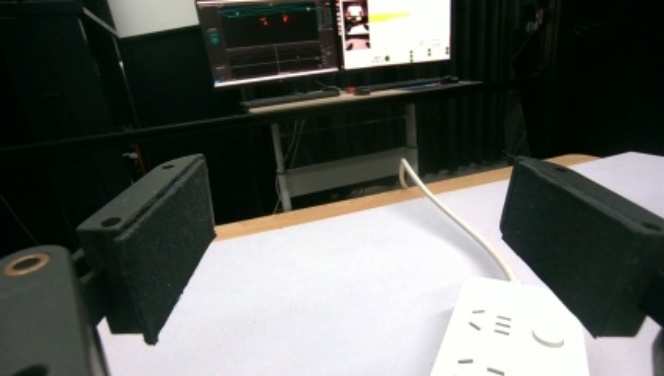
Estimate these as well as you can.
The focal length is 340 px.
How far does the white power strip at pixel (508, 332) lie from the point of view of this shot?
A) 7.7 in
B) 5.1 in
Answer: A) 7.7 in
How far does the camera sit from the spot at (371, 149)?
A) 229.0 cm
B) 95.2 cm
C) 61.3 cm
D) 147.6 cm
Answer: A) 229.0 cm
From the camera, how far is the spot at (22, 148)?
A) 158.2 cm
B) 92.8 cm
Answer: B) 92.8 cm
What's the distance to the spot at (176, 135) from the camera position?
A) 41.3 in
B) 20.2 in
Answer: A) 41.3 in
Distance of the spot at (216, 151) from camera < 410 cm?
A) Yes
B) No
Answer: A) Yes
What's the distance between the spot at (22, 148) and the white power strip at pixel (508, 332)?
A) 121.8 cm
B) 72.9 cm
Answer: A) 121.8 cm
